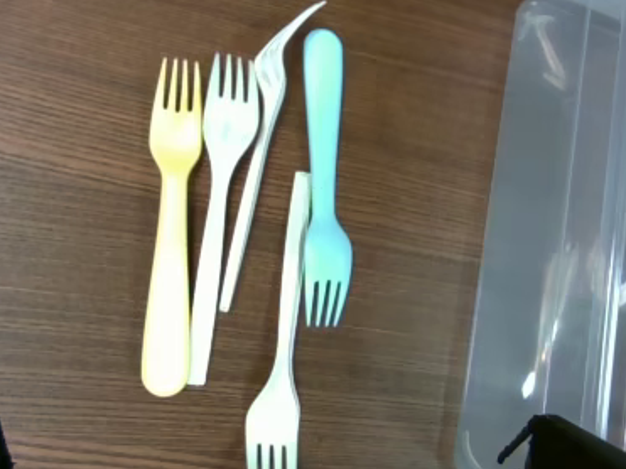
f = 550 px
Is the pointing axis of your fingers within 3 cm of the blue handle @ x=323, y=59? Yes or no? no
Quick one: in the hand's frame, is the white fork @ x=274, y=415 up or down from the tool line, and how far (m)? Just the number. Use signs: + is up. -0.116
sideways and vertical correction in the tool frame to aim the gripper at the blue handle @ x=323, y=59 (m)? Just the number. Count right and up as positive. 0.029, 0.034
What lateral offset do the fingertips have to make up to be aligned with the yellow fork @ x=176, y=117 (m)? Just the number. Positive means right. -0.045
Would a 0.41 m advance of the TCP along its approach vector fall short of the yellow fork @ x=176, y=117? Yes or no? no
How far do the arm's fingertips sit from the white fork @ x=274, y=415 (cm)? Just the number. 17.5
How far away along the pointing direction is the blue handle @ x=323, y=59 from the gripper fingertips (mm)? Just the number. 235
